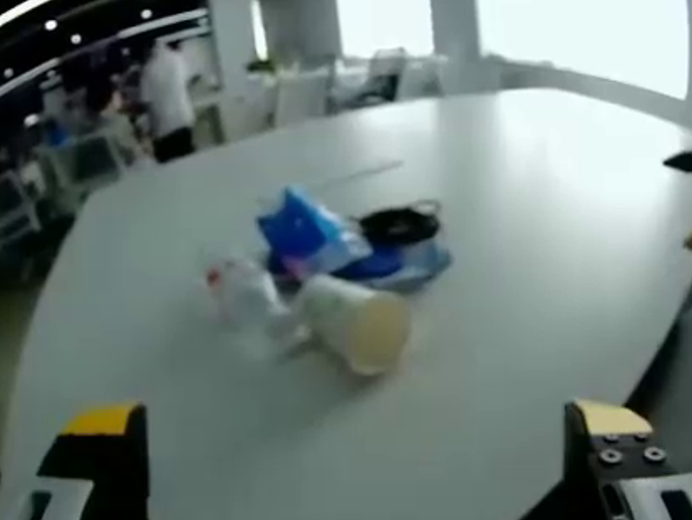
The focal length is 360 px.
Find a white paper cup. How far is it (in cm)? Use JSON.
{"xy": [361, 322], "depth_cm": 25.0}
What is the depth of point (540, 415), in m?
0.223
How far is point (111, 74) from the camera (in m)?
2.186
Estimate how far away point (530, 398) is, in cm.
23.8
